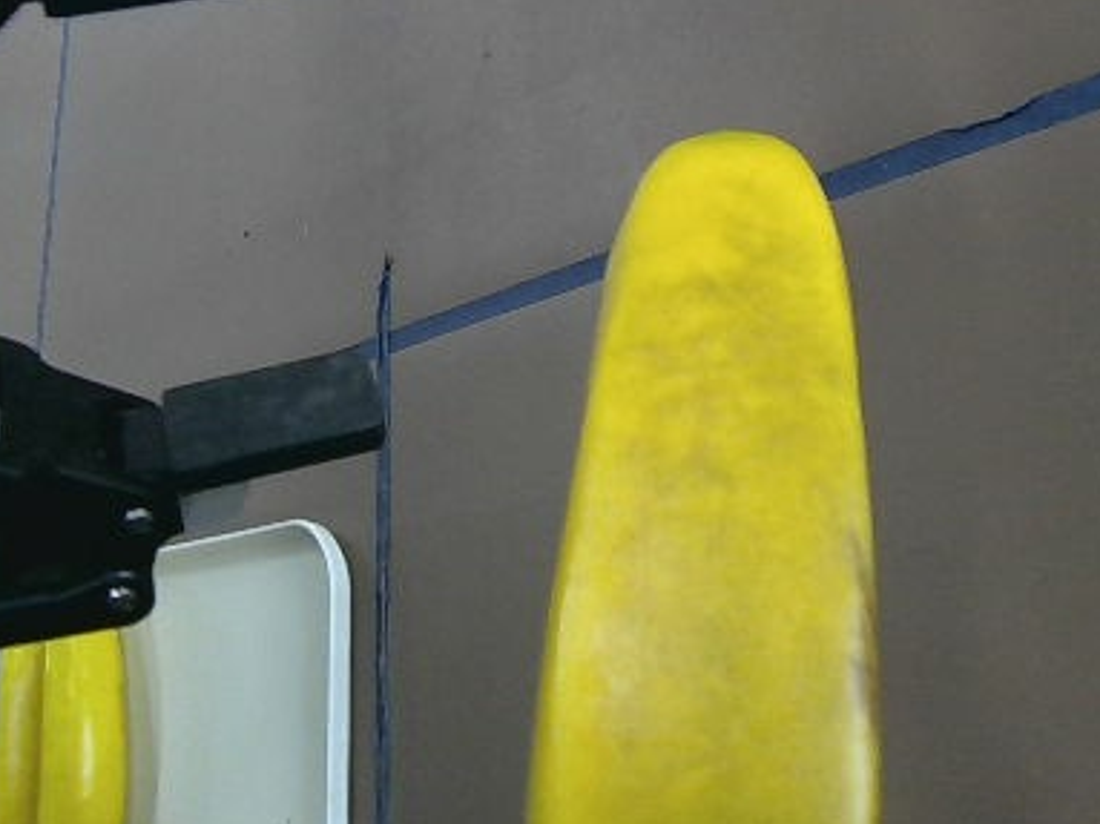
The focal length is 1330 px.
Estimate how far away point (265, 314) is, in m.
0.67
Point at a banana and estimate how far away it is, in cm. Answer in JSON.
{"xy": [702, 788], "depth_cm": 11.4}
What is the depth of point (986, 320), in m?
0.37
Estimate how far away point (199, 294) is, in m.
0.72
